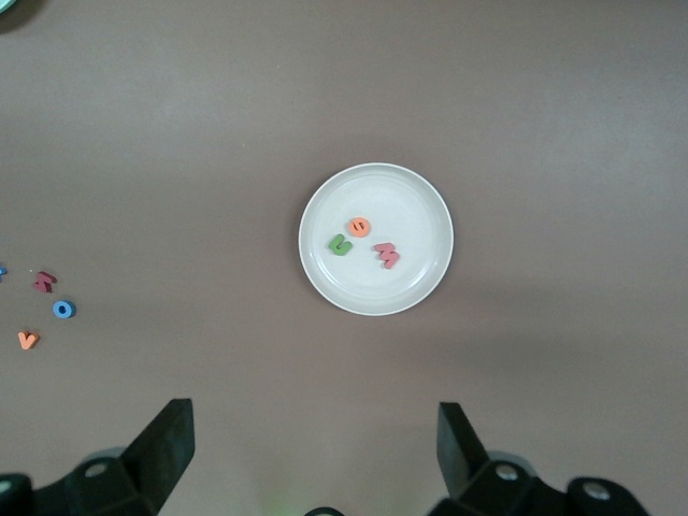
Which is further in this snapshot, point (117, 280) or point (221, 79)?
point (117, 280)

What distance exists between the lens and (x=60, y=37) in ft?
1.67

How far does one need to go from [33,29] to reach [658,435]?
1.00 metres

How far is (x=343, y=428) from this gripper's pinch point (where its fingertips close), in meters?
0.48

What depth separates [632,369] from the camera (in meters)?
0.58

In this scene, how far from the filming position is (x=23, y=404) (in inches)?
23.89

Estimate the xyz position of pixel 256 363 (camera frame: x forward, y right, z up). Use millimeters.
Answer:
(591, -129, -148)

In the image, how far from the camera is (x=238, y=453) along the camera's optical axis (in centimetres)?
62.0

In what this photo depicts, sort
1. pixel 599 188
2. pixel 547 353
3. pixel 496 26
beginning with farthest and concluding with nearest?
1. pixel 547 353
2. pixel 599 188
3. pixel 496 26

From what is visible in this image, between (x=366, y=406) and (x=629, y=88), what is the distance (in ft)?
1.79

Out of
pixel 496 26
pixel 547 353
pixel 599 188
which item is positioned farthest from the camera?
pixel 547 353

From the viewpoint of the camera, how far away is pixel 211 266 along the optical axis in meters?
0.56

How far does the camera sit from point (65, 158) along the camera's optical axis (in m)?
0.54

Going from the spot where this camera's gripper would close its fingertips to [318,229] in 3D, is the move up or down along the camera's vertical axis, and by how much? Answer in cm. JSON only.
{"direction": "up", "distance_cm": 9.9}

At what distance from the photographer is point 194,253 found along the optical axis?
22.07 inches

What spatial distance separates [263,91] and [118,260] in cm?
29.9

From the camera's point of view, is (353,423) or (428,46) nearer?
(428,46)

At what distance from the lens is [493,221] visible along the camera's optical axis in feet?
1.80

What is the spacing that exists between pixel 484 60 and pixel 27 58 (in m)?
0.57

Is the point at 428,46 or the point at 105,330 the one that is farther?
the point at 105,330

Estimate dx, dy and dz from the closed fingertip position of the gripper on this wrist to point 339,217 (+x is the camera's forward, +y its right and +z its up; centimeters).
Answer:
(37.9, 0.1, 11.5)

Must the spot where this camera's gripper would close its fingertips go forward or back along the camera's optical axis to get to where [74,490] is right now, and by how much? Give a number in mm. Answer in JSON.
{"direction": "back", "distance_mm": 65}

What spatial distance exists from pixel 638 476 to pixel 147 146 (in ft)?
2.75

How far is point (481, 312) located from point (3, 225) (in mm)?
657

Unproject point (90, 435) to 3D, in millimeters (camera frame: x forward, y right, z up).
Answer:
(617, -383, -264)

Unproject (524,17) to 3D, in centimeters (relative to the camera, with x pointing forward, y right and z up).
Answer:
(50.2, 21.6, 29.5)

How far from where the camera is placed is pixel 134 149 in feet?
1.75
